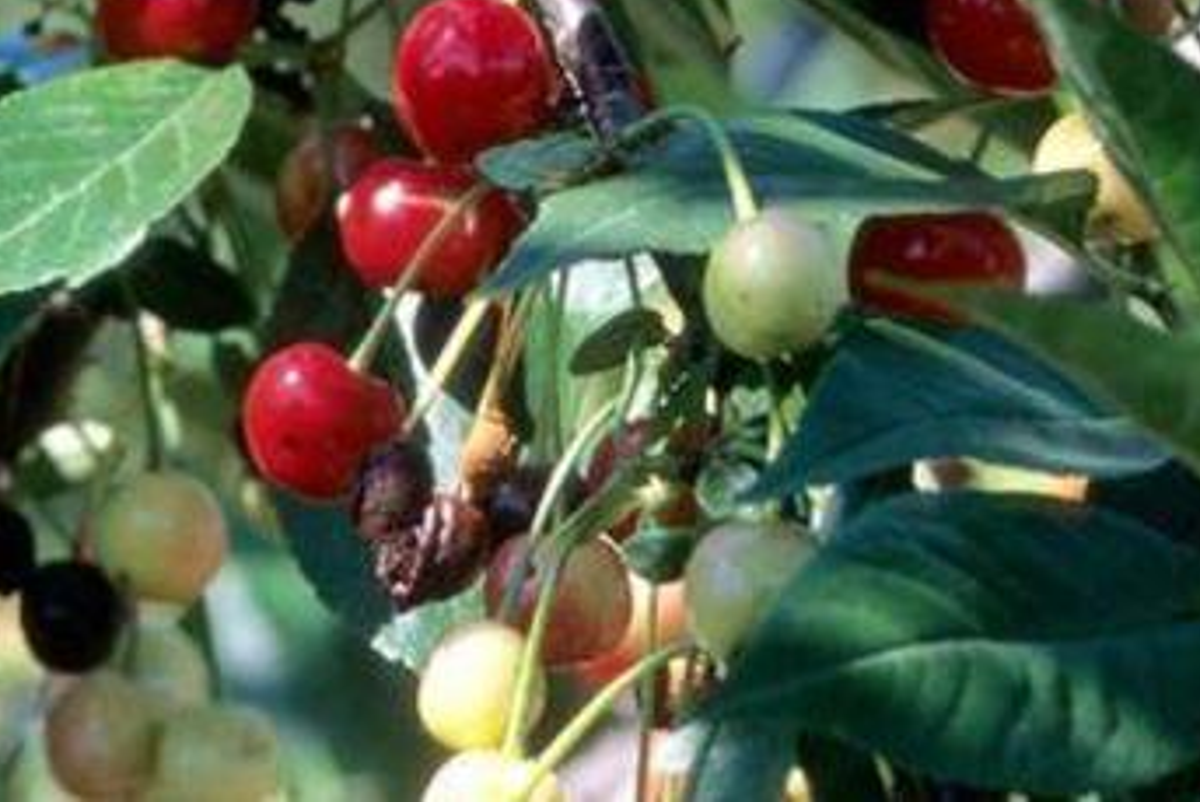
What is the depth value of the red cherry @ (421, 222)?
Close to 65.5 cm.

